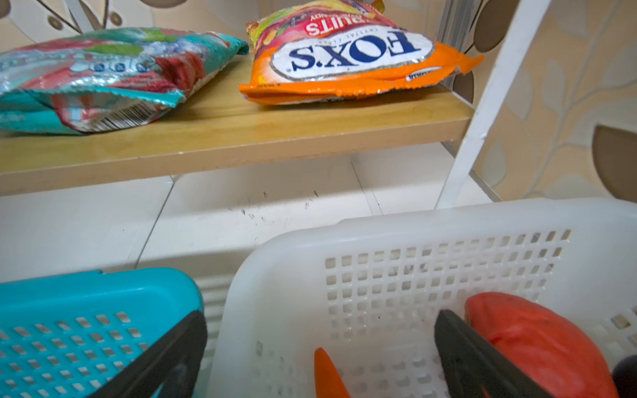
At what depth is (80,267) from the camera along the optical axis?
10.28 inches

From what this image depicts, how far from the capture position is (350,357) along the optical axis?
7.17 inches

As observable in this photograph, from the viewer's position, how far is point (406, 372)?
6.88 inches

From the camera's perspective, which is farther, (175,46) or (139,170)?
(175,46)

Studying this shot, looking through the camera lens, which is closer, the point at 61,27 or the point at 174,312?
the point at 174,312

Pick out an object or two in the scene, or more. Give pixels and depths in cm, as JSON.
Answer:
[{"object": "teal packet", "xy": [88, 78], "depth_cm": 10.1}, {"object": "orange packet", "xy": [348, 56], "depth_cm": 13.3}]

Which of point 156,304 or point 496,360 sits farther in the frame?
point 156,304

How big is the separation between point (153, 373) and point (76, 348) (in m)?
0.123

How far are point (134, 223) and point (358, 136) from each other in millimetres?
323

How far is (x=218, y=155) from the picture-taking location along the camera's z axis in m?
0.109

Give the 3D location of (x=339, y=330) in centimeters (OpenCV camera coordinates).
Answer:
(1.5, 9.0, 17.4)

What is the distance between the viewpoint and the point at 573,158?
0.263 m

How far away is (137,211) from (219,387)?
30.5cm

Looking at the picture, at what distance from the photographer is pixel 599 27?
22.8cm

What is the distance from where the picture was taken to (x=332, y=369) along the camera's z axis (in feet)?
0.549

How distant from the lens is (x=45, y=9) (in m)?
0.348

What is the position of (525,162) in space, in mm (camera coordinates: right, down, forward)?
(287, -48, 318)
